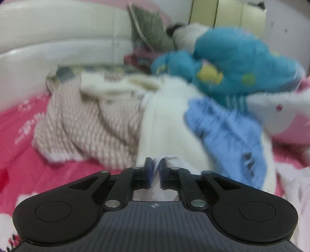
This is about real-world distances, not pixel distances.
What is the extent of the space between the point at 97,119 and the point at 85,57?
0.395 m

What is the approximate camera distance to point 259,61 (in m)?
0.325

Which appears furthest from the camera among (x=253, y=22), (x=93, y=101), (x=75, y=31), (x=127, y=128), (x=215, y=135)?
(x=253, y=22)

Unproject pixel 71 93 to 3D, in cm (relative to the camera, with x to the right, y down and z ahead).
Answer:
(-20.1, -8.1, 29.6)

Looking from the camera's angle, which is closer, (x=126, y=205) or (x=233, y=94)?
(x=126, y=205)

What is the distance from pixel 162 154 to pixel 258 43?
48.2 centimetres

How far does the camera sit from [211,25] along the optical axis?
1404mm

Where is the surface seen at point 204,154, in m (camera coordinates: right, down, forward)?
(0.080, 0.044, 0.224)

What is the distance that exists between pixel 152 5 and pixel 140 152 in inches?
41.29

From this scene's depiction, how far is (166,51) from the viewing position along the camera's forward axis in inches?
28.21

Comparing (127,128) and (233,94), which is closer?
(127,128)

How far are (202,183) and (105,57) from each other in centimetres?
70.4

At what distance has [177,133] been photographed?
245mm

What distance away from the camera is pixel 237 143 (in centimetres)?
22.8

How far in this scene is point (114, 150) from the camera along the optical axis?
26.1 centimetres

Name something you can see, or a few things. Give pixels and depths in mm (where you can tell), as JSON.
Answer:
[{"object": "pink bedsheet", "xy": [22, 155]}, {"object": "white padded headboard", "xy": [58, 38], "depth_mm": 365}, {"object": "teal cushion", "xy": [232, 58], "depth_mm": 359}, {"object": "beige knit", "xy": [87, 124], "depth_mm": 272}, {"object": "blue shirt", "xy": [228, 131], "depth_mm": 240}, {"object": "white garment", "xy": [170, 159]}]

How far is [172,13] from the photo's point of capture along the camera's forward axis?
41.91 inches

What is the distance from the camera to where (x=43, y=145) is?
20.0 centimetres
